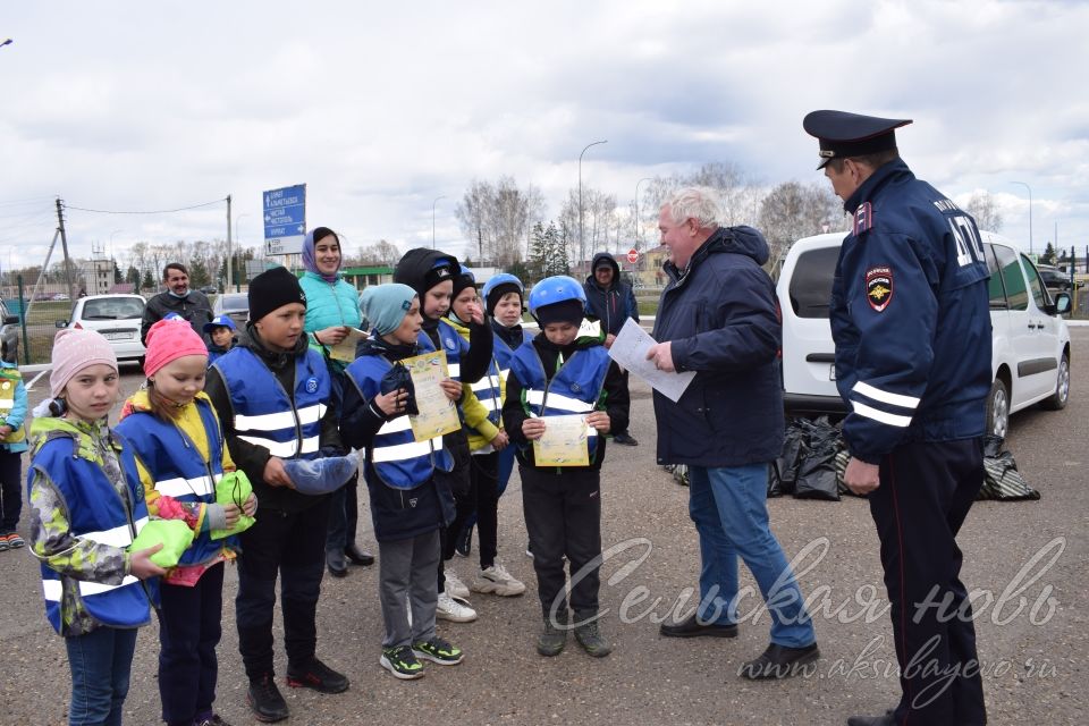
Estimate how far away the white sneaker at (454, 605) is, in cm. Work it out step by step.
Edges: (437, 602), (477, 618)
Actual span parallel to the image plane ≈ 22.1 cm
Apparent span = √((477 - 437)² + (618 - 602)²) = 43 px
Focal length ≈ 800 px
Distance = focal length · actual span / apparent span = 800 · 22.1 / 43 = 411.2 cm
